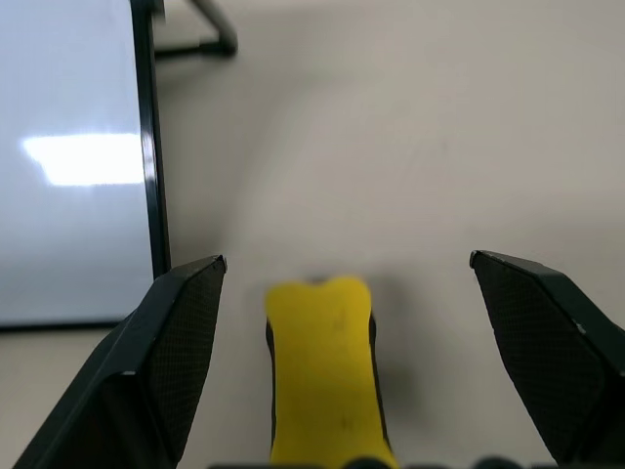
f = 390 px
[request] distance from camera to the eraser at <324, 366>?
Options: 31 mm | 110 mm | 17 mm | 58 mm
[reply] 110 mm
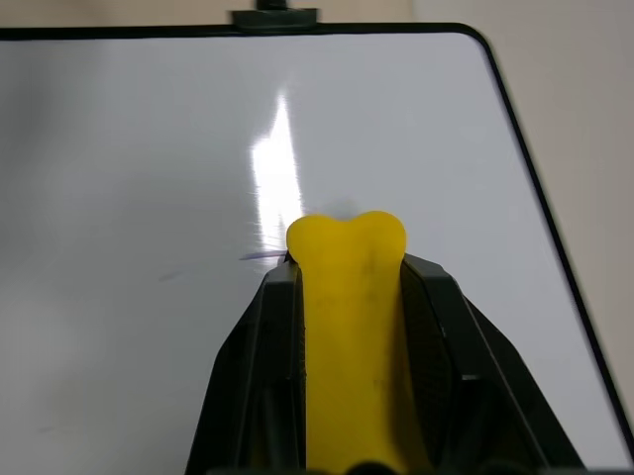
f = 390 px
[request] distance from camera to pixel <250, 76>?
Options: 284 mm | 131 mm
[reply] 131 mm
